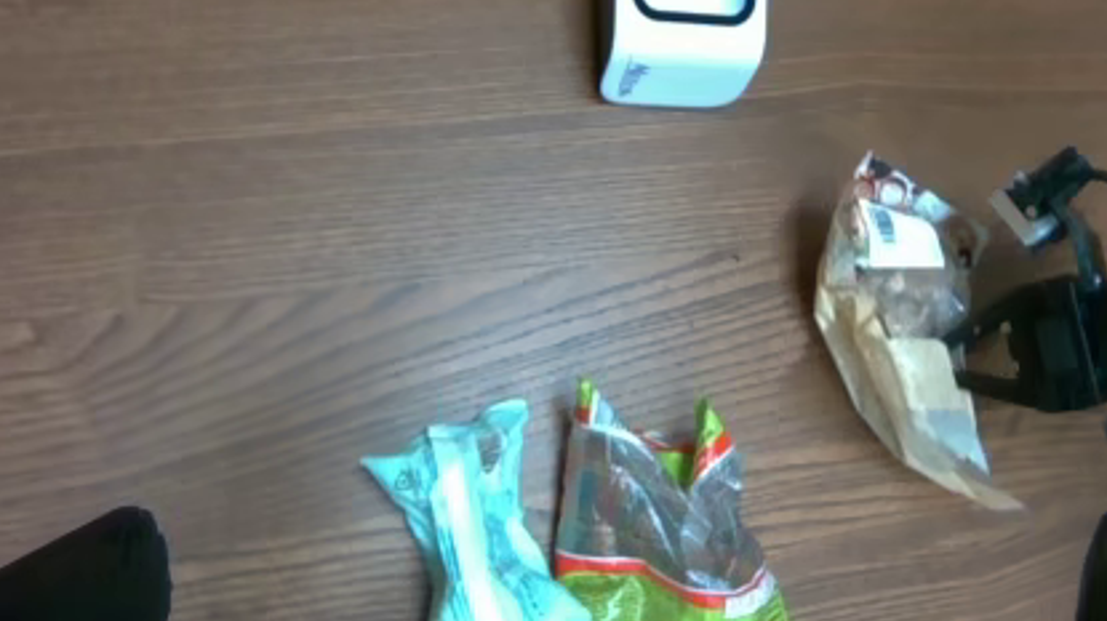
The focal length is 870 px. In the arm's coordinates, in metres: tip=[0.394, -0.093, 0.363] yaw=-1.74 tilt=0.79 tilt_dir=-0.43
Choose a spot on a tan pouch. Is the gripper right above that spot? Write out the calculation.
Tan pouch: at (905, 315)
Spot straight below the gripper: (423, 522)
Error right in the image ~ 0.254 m
Error up in the image ~ 0.114 m
Image right, in the arm's axes = (cos(yaw), sin(yaw)) = (cos(-1.74), sin(-1.74)) = (-0.168, -0.986)
Image up, in the arm's axes = (-sin(yaw), cos(yaw)) = (0.986, -0.168)
Move = error right * image right + error up * image up = 0.254 * (-0.168, -0.986) + 0.114 * (0.986, -0.168) = (0.070, -0.270) m
Target = tip + move = (0.394, -0.093) + (0.070, -0.270) = (0.464, -0.363) m
Length of the move = sqrt(0.070**2 + (-0.270)**2) = 0.279 m
Lined up (within 0.02 m)? 0.279 >= 0.02, so no
